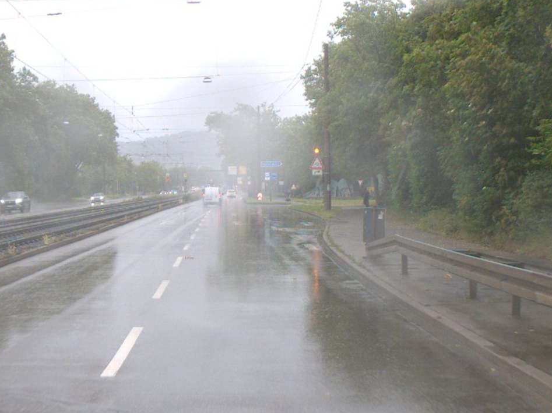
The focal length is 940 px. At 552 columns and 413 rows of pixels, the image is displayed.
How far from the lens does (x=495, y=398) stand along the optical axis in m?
7.23

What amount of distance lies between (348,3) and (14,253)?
158 feet

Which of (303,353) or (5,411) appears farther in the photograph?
(303,353)

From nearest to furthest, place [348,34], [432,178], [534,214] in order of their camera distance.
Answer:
1. [534,214]
2. [432,178]
3. [348,34]

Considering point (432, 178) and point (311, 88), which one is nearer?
point (432, 178)

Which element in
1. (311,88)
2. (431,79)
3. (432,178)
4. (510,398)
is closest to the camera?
(510,398)

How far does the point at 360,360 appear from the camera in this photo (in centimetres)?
887

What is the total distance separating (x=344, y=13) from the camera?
65.8 metres

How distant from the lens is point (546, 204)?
21292 mm

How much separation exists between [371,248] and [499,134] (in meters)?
4.44

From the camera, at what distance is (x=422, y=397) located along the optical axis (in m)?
7.25

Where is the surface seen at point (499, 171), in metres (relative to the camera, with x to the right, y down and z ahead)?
(5.57, -0.84, 23.71)

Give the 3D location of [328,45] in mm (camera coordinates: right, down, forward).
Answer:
(4375, -12785, 78117)

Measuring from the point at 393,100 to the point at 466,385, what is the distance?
4047 cm

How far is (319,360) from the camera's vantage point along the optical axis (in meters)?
8.76

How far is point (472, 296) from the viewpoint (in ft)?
44.3

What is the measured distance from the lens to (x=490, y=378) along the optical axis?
318 inches

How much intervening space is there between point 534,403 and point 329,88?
70.3m

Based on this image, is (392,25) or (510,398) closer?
(510,398)

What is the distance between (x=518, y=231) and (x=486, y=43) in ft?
19.6

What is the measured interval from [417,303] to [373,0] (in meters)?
54.3

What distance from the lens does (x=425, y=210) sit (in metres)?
37.5

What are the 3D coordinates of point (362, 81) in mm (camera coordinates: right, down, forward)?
(5922, -8161, 64249)
